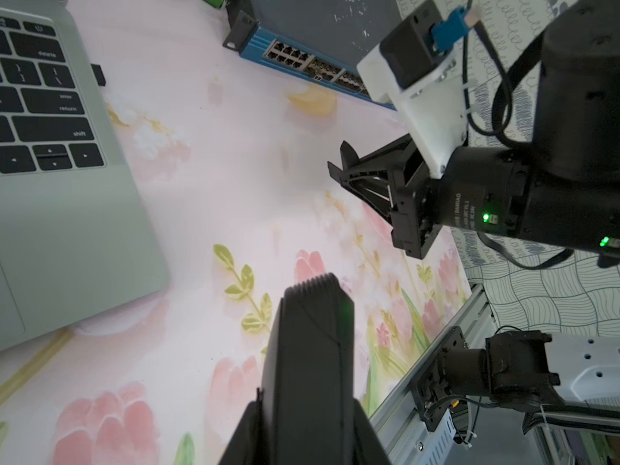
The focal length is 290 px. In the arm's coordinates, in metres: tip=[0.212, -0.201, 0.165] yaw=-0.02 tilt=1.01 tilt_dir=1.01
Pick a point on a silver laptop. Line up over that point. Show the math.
Silver laptop: at (25, 239)
Spot straight below the gripper: (163, 386)
Gap right in the image ≈ -0.094 m
Gap up in the image ≈ 0.081 m
Image right, in the arm's axes = (cos(yaw), sin(yaw)) = (cos(-0.02), sin(-0.02)) = (1.000, -0.020)
Image up, in the arm's axes = (-sin(yaw), cos(yaw)) = (0.020, 1.000)
Move = gap right × image right + gap up × image up = -0.094 × (1.000, -0.020) + 0.081 × (0.020, 1.000) = (-0.092, 0.083) m
Target = tip + move = (0.212, -0.201) + (-0.092, 0.083) = (0.120, -0.118) m
Length of the move = √((-0.092)² + 0.083²) = 0.124 m
Lined up to begin with (within 0.02 m)? 0.124 ≥ 0.02, so no
